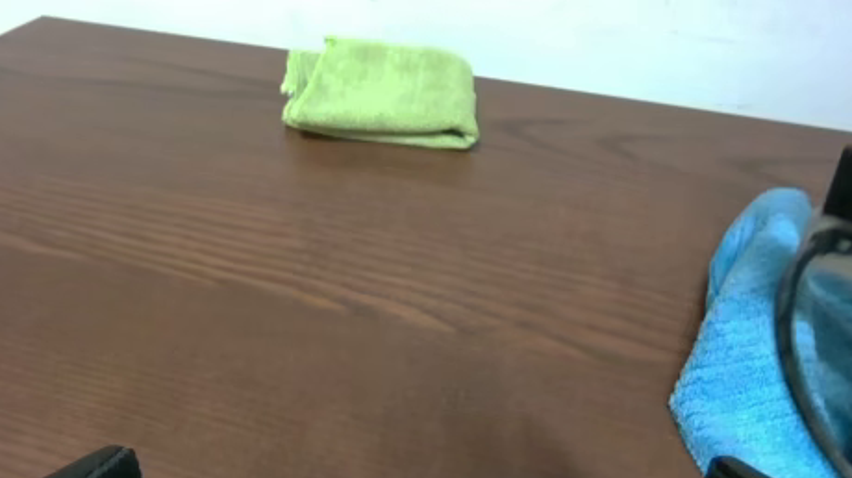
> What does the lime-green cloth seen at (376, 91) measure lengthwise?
157 millimetres.
